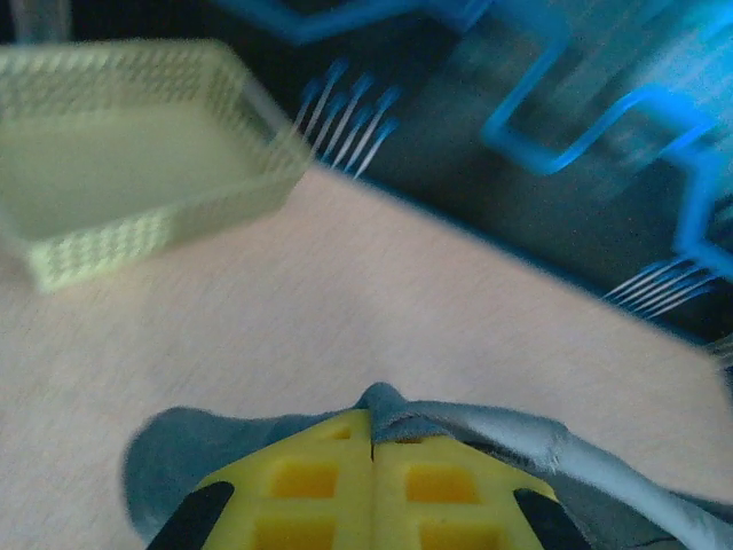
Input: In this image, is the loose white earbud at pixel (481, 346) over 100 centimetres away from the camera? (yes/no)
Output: no loose white earbud in view
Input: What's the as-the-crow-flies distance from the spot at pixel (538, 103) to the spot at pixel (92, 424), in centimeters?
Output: approximately 57.9 centimetres
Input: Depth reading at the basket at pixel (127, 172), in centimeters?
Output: approximately 48.4 centimetres
